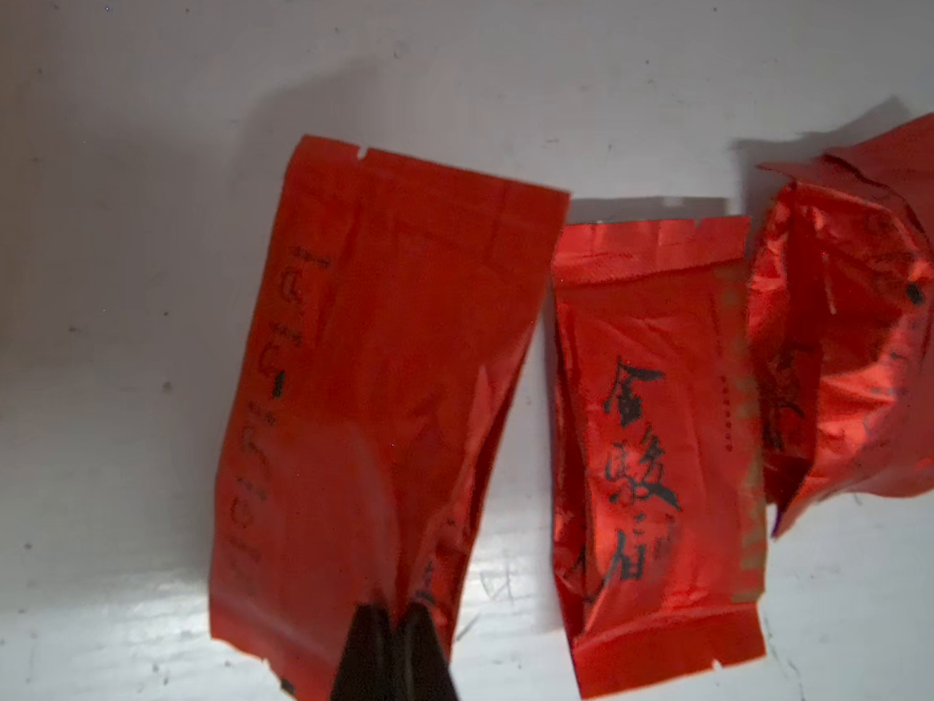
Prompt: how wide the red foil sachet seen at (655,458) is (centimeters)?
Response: Something like 5.0 cm.

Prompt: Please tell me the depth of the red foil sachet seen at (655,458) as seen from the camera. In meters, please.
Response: 0.129 m or so.

